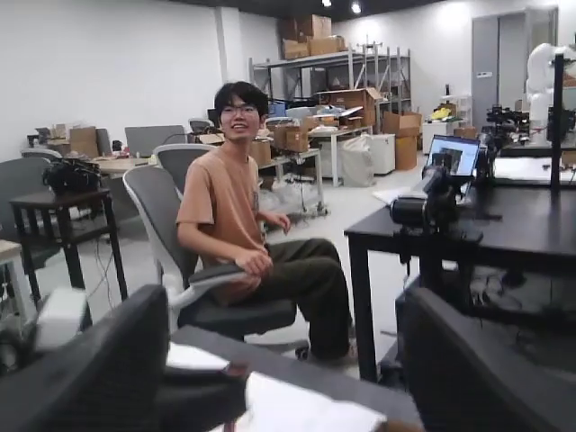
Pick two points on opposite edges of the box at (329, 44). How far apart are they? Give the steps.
Actual span ~ 52.1 cm
Endpoints: (309, 48), (345, 42)
Span in the image = sqrt((345 - 309)**2 + (48 - 42)**2) = 36 px
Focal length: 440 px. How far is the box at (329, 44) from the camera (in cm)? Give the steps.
Distance from the camera = focal length * actual span / span in the image = 440 * 52.1 / 36 = 636.8 cm
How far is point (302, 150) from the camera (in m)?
3.91
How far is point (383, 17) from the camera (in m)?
7.09
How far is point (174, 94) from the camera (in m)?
5.66
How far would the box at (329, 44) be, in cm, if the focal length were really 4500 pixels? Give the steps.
Distance from the camera = focal length * actual span / span in the image = 4500 * 52.1 / 36 = 6512.5 cm
